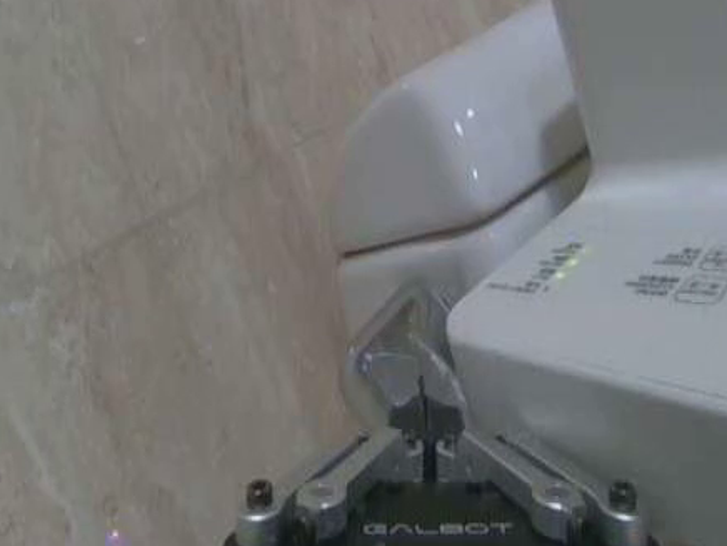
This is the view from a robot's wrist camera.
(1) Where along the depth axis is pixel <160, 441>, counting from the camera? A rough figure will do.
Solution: 305 millimetres.
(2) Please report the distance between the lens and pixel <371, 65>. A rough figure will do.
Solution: 417 millimetres.
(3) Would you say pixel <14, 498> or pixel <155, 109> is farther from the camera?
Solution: Pixel <155, 109>.
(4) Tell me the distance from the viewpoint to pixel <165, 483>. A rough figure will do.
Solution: 302 millimetres.
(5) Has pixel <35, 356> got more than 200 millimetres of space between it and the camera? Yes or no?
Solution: Yes.
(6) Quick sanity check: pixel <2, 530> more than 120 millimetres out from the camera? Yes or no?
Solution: Yes.
